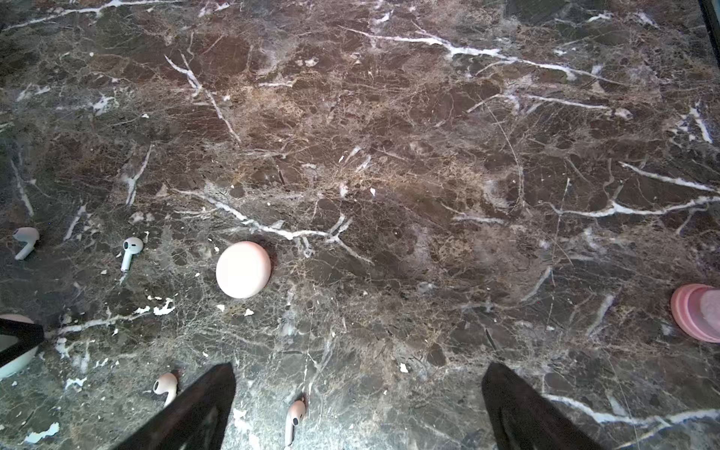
The marble located at (461, 160), compared to the earbud located at (133, 244), appears on the right side in the image.
Sliding the earbud located at (133, 244) over to the marble located at (461, 160) would move it in the image in this vertical direction: up.
